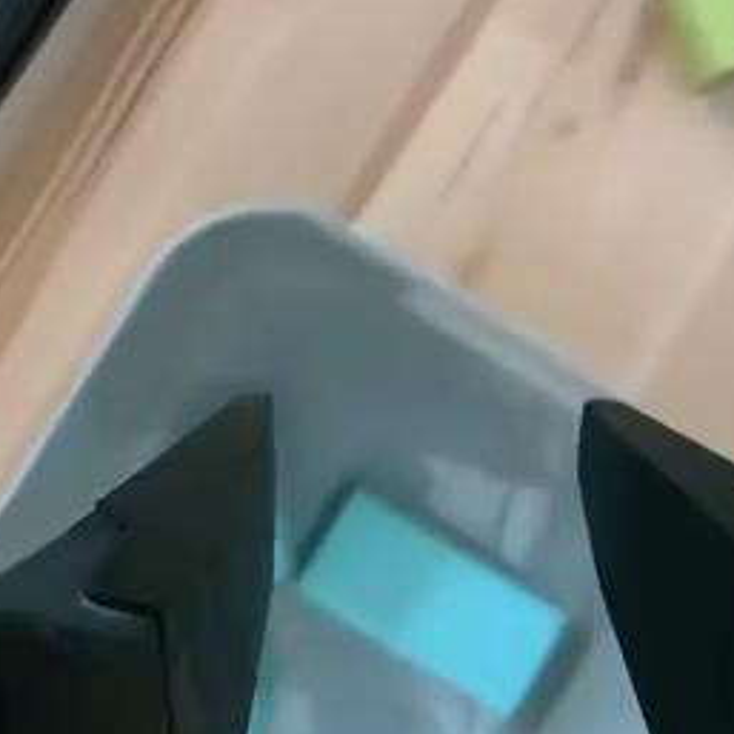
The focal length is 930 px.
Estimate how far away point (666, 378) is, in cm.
24.7
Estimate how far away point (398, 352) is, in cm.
23.4
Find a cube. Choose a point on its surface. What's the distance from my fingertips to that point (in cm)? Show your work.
Where the fingertips would meet: pixel (457, 446), depth ≈ 11.0 cm
Cube: pixel (395, 581), depth ≈ 22.5 cm
Forward = object depth - fingertip depth = 22.5 - 11.0 = 11.5 cm
Right of the fingertips ≈ -0.4 cm
Down from the fingertips ≈ 5.3 cm
Straight-line distance = √(forward² + right² + down²) = √(11.5² + (-0.4)² + 5.3²) = 12.7 cm
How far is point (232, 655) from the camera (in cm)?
8.3
